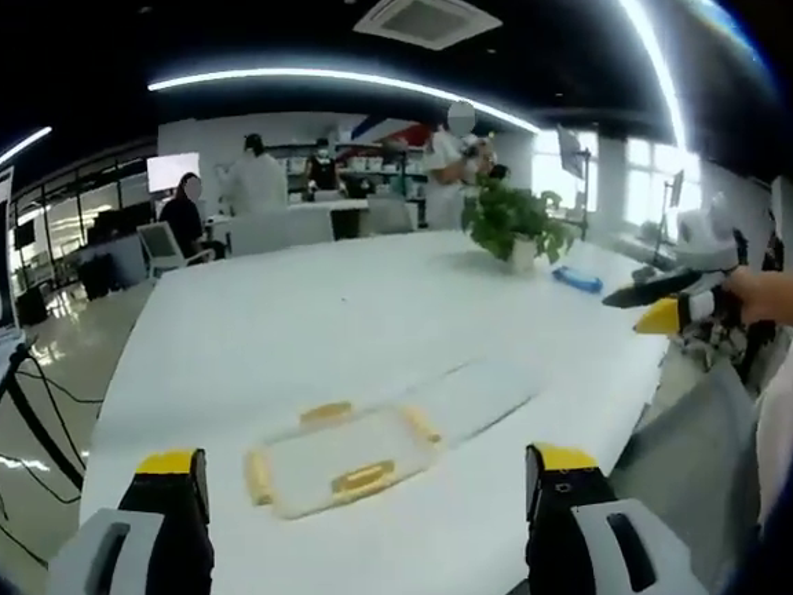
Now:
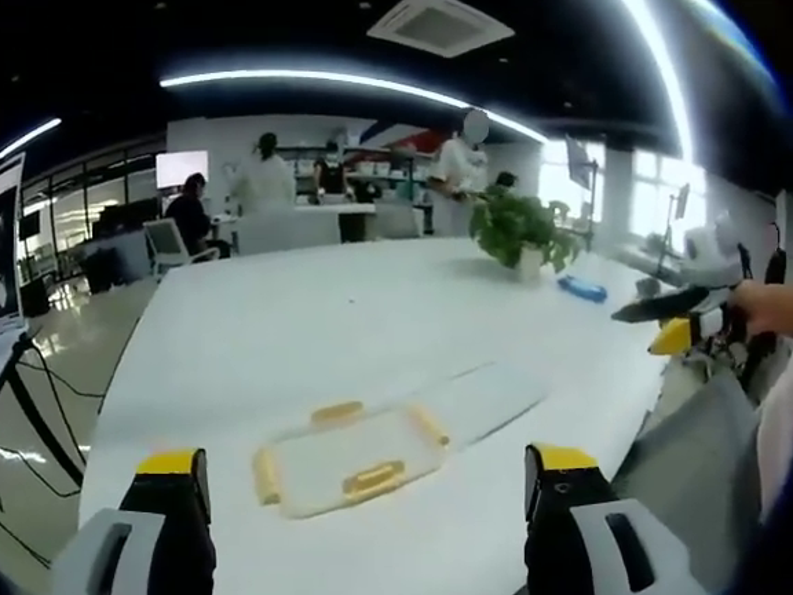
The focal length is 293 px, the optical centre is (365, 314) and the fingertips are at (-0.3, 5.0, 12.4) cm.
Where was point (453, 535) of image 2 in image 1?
[445, 534]
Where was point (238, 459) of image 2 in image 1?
[231, 462]
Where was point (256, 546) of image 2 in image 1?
[251, 546]
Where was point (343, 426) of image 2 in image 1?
[333, 426]
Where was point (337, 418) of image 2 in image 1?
[327, 418]
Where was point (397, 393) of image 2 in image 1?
[390, 390]
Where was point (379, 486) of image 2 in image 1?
[368, 486]
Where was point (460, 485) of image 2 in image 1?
[452, 483]
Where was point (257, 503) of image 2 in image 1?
[250, 504]
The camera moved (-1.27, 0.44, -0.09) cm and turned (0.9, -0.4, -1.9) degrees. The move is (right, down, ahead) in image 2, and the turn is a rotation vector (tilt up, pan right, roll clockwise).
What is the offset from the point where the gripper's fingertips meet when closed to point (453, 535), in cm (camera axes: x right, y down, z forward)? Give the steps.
Match in image 1: (445, 534)
Lens distortion: too large to triangulate
Depth by eye ≈ 19.2 cm
Right of the camera ≈ 7.7 cm
Down from the camera ≈ 19.2 cm
From the fingertips = (right, down, depth) - fingertips = (7.7, 19.2, 19.2) - (-0.3, 5.0, 12.4) = (8.0, 14.2, 6.8) cm
Is that point where the fingertips would close? no
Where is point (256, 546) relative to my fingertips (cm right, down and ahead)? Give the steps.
Match in image 1: (251, 546)
Lens distortion: too large to triangulate
Depth by eye ≈ 17.8 cm
Right of the camera ≈ -9.3 cm
Down from the camera ≈ 19.8 cm
From the fingertips = (right, down, depth) - fingertips = (-9.3, 19.8, 17.8) - (-0.3, 5.0, 12.4) = (-9.0, 14.8, 5.4) cm
Is that point where the fingertips would close? no
